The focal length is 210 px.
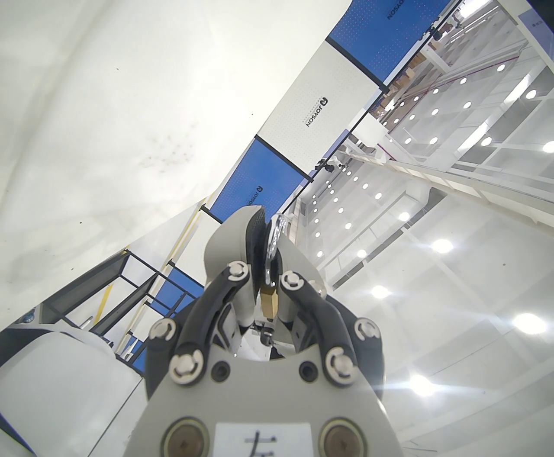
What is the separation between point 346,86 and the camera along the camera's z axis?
2624mm

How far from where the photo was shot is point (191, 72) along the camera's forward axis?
182 mm

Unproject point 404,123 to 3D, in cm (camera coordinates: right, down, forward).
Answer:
(753.3, -590.2, 1111.5)

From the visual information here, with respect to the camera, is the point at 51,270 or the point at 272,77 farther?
the point at 272,77

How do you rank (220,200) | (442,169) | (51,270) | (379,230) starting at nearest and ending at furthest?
(51,270)
(220,200)
(442,169)
(379,230)

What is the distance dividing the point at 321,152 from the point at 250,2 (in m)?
3.125

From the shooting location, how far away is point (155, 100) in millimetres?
169

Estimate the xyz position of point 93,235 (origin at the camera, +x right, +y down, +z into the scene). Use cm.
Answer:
(-21.2, 0.7, 24.1)

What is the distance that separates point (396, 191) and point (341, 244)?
369.0cm

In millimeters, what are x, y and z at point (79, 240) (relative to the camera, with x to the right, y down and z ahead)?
(-213, 12, 222)

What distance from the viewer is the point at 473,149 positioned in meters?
7.721

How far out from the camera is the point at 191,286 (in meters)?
4.738

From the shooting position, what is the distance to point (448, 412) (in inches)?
215.18

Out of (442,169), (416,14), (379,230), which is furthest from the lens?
(379,230)

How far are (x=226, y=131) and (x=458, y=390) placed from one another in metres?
9.109

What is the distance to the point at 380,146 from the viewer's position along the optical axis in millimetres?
10257

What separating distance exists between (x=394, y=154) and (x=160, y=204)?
12109mm

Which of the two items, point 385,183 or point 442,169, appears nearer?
point 442,169

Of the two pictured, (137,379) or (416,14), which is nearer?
(137,379)

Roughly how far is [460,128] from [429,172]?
236.3cm

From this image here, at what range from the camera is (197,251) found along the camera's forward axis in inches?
182.05

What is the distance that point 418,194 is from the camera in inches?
363.78

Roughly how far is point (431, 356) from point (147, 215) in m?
9.282
